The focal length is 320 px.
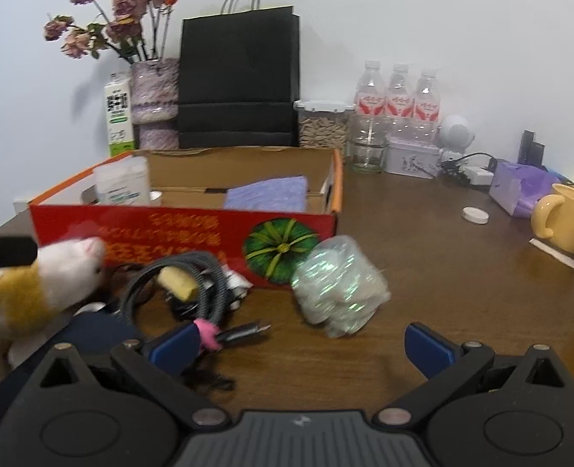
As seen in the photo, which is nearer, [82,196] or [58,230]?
[58,230]

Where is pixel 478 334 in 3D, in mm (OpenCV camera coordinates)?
(147, 77, 203)

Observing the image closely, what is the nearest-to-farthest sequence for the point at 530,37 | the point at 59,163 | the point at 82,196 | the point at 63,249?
1. the point at 63,249
2. the point at 82,196
3. the point at 530,37
4. the point at 59,163

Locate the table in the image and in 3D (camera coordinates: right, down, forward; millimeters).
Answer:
(430, 282), at (131, 44, 266)

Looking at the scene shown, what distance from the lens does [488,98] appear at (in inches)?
23.01

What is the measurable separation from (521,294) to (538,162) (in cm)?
54.5

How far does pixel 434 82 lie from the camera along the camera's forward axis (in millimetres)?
581

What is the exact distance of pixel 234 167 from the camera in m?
0.45

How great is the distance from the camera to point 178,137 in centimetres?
64.8

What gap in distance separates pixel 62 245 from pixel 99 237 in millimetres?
59

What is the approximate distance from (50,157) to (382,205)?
43.07 inches

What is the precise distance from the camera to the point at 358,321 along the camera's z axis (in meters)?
0.20

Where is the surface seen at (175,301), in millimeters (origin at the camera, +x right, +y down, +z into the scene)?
(-83, 49, 220)

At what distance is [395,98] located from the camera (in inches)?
23.60

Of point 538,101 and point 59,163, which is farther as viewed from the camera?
point 59,163

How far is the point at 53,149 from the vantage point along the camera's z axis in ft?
2.79

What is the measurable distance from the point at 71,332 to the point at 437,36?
2.608 ft

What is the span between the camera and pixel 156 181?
47.5 centimetres
